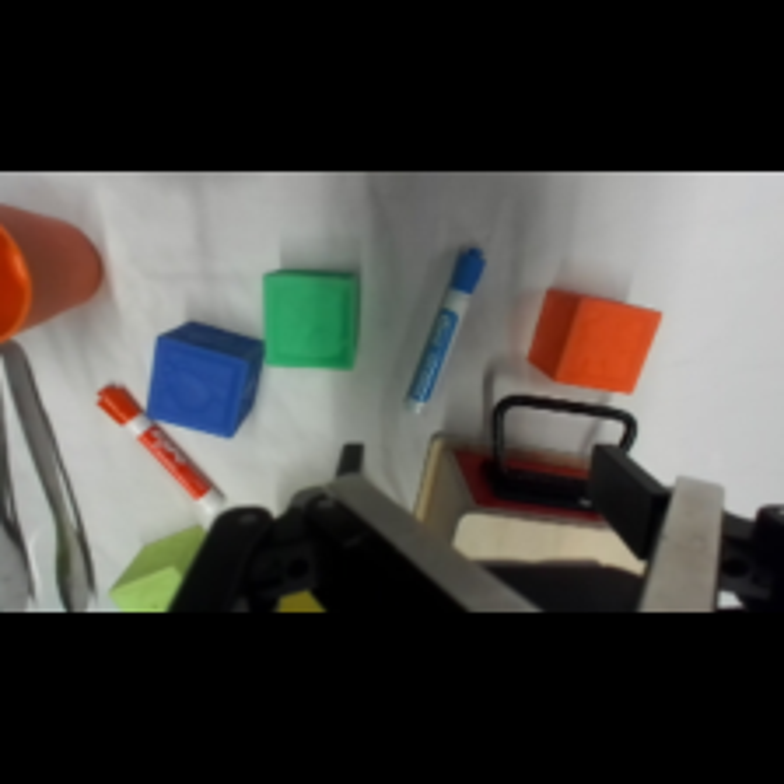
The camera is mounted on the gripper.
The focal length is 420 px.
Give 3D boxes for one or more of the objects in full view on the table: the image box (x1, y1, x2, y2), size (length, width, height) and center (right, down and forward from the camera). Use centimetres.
- orange cube: [528, 290, 662, 392], [5.9, 5.5, 5.2], [13.1, -3.6, 28.9] cm

